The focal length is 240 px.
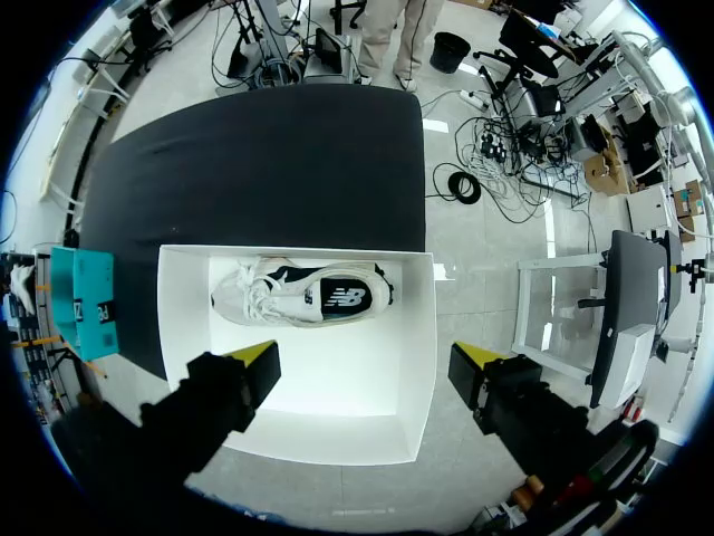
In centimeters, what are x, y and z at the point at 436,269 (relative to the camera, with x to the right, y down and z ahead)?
(37.0, 4.7, 117.6)

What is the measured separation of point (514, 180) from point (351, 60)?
1.235 metres

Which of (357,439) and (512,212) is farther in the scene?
(512,212)

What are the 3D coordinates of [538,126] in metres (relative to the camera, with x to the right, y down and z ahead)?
(1.087, -0.840, 0.990)

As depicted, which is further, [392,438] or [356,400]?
[356,400]

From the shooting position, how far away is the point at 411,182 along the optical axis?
16.14 inches

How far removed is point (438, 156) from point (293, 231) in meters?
1.126

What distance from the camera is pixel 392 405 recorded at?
1.249ft

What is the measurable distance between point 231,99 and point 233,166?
212 millimetres

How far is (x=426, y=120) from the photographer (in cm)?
122.6

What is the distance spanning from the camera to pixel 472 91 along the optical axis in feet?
4.144

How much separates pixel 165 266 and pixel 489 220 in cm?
141.1

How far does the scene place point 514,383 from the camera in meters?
0.063

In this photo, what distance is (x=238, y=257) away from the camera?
379 mm

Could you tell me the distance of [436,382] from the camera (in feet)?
3.704

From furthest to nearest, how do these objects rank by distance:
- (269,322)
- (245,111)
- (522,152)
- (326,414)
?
1. (522,152)
2. (245,111)
3. (326,414)
4. (269,322)

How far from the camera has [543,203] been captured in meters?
1.236

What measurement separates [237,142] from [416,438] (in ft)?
2.053

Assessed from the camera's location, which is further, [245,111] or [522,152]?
[522,152]

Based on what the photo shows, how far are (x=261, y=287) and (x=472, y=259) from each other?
1.148 metres

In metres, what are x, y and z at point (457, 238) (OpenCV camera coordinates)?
(0.500, -0.119, 1.193)

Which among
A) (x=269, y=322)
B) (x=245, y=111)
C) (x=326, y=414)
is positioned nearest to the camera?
(x=269, y=322)

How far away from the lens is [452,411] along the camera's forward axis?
1113 millimetres
